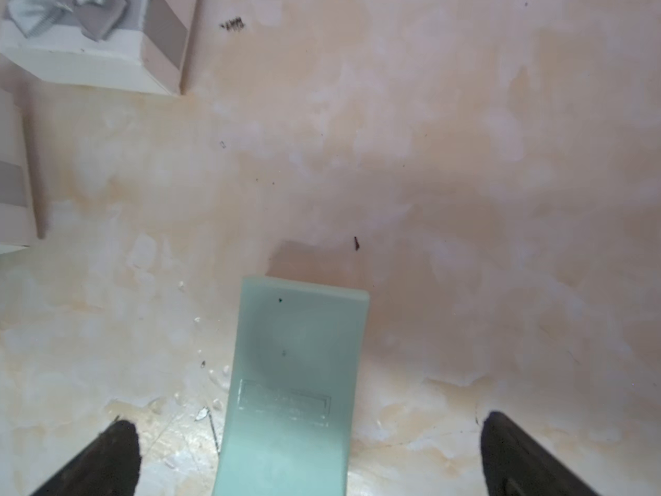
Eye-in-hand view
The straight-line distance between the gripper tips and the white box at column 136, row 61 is 5.8 inches.
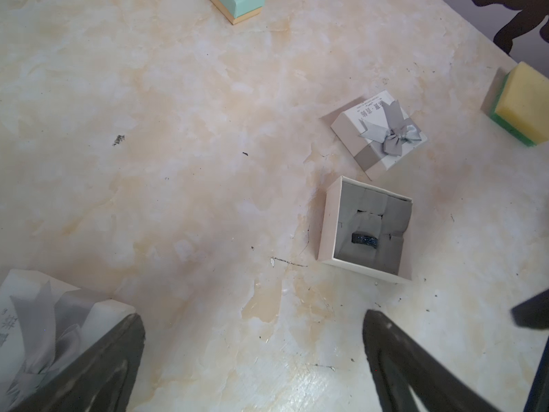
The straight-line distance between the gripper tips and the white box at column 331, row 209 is 5.9 inches.
